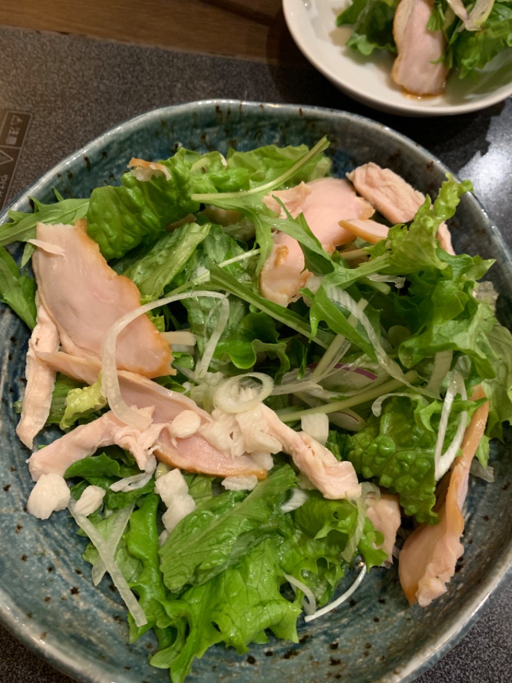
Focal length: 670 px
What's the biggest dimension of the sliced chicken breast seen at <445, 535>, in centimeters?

7.3 cm

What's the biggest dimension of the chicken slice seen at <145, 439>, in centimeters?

8.1 cm

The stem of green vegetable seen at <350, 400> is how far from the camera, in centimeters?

23.9 cm

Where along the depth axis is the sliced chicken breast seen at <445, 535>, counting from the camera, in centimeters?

21.9 cm

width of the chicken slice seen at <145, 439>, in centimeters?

3.1 cm

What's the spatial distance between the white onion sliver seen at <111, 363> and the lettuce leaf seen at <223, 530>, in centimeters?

6.7 cm

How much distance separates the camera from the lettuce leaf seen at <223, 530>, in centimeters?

21.4 cm

